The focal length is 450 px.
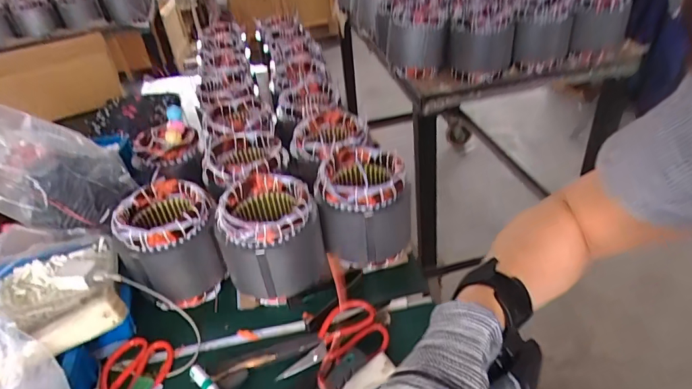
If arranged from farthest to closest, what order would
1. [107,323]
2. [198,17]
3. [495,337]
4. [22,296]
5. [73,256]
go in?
[198,17], [73,256], [22,296], [107,323], [495,337]

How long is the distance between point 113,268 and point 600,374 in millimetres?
1343

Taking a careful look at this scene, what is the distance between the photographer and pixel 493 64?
1.133 meters

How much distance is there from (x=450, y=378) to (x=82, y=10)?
1.855 metres

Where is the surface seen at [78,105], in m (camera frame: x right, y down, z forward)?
(-0.808, -0.269, 1.346)

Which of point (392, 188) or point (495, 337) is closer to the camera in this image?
point (495, 337)

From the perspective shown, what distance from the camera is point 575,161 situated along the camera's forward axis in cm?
246.5

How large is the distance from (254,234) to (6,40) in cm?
159.5

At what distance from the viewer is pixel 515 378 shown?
29.7cm

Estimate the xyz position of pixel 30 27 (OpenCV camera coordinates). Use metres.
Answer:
(-1.115, -0.591, 1.576)

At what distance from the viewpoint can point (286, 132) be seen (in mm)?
941

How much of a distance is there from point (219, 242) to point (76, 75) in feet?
2.917

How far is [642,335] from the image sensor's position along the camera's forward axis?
51.62 inches

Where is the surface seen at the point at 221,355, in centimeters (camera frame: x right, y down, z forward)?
(-17.9, 23.1, 64.0)

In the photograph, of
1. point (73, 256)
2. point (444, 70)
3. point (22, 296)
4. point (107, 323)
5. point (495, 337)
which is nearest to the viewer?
point (495, 337)

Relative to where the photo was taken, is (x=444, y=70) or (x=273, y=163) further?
(x=444, y=70)

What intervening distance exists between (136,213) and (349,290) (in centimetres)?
35.6

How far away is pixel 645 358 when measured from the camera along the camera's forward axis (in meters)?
1.324

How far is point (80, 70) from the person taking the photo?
4.024 ft

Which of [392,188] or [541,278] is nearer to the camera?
[541,278]

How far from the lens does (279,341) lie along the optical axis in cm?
64.4

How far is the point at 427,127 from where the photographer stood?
1.153m

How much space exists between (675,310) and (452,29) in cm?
103.5
